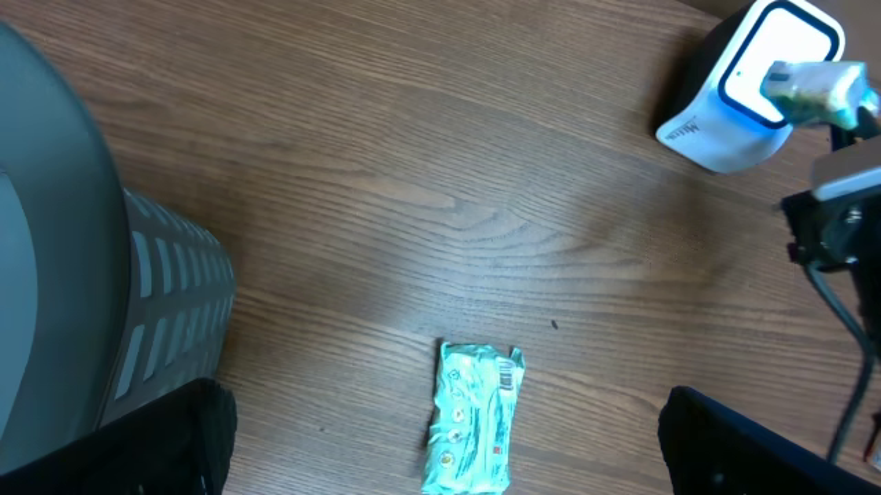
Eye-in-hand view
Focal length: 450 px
camera depth of the white barcode scanner @ <726, 129> - 36.9 centimetres
the teal packet @ <478, 373> forward offset from the gripper tips along the approach axis - 21.7 centimetres
TCP lateral offset to the white barcode scanner @ <726, 129> - 23.6 centimetres to the right
the teal packet @ <478, 373> left/right of gripper - right
